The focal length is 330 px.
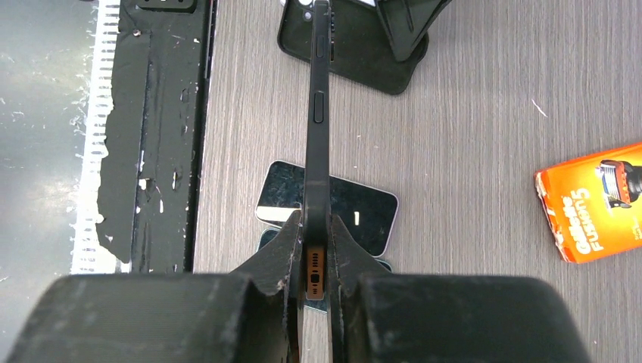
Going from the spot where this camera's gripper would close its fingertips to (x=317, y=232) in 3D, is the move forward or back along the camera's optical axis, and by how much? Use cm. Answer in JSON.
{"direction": "back", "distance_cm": 5.0}

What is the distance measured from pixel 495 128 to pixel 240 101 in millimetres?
289

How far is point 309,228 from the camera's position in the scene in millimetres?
99

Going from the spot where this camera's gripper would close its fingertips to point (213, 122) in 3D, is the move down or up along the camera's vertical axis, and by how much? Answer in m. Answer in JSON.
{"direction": "up", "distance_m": 0.086}

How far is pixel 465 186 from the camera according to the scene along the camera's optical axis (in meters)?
0.359

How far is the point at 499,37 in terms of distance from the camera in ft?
1.214

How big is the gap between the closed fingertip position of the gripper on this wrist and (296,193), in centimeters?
20.9

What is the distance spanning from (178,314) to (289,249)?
0.068 m

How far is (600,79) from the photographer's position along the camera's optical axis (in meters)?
0.363

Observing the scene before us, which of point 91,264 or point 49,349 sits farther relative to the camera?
point 91,264

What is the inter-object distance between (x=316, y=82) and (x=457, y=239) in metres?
0.291

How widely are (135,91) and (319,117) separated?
0.347 metres

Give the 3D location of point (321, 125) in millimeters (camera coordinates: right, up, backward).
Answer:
(-1, 20, -114)

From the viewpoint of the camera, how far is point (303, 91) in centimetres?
37.3

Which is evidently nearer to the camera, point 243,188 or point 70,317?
point 70,317

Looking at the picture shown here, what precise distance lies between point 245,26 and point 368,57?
0.486 feet

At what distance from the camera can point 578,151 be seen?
35.8cm

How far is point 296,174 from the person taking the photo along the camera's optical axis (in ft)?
1.178

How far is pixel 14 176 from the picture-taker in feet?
1.223

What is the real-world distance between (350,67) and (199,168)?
0.209 m

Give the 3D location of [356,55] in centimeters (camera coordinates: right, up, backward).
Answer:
(3.8, 14.4, -36.9)

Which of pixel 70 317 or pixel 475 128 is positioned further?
pixel 475 128

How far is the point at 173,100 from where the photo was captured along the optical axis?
0.376 meters

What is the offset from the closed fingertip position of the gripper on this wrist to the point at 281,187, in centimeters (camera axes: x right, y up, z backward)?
(-4.2, 1.1, -20.9)

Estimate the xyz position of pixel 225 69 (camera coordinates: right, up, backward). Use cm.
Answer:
(-11.2, 13.1, -37.8)
